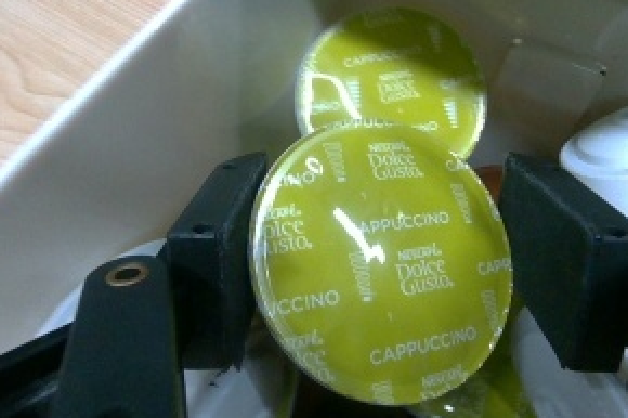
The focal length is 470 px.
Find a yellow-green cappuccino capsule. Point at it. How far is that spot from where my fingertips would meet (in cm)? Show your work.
Where the fingertips would meet: pixel (374, 196), depth ~ 11.2 cm
Yellow-green cappuccino capsule: pixel (380, 265), depth ~ 7.7 cm
Ahead = object depth - fingertip depth = 7.7 - 11.2 = -3.5 cm
Right of the fingertips ~ -0.2 cm
Down from the fingertips ~ 0.9 cm
Total distance = sqrt(ahead**2 + right**2 + down**2) = sqrt((-3.5)**2 + (-0.2)**2 + 0.9**2) = 3.6 cm
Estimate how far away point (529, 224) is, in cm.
8.6
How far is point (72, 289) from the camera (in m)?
0.08
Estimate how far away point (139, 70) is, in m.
0.08
